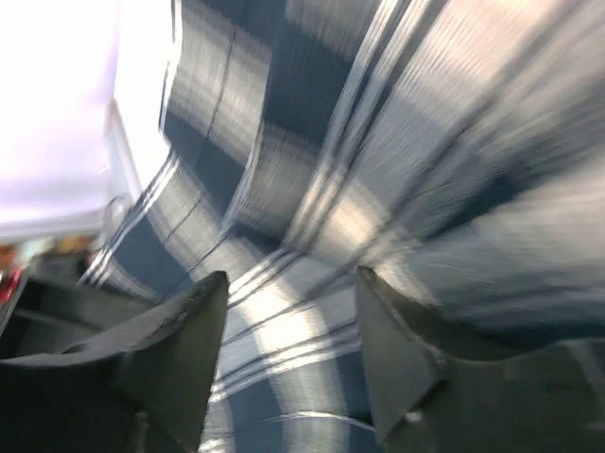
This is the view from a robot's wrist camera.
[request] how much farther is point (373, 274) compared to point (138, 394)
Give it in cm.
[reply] 6.8
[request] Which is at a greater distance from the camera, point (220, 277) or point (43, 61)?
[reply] point (43, 61)
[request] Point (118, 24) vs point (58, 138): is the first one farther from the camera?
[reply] nope
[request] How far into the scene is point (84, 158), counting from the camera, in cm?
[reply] 67.6
